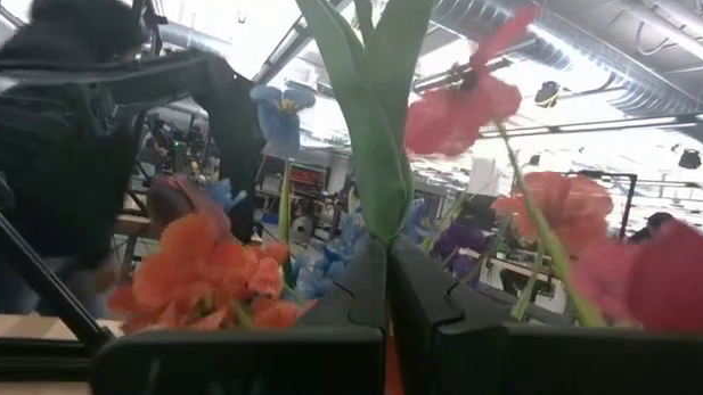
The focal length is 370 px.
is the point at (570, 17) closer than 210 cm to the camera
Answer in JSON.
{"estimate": false}
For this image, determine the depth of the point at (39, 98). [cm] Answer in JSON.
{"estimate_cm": 25.5}
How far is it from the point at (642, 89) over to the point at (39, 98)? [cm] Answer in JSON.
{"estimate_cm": 468.4}
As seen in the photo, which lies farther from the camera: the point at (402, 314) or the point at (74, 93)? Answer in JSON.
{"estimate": "point at (74, 93)"}
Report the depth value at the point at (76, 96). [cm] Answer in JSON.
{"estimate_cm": 27.2}
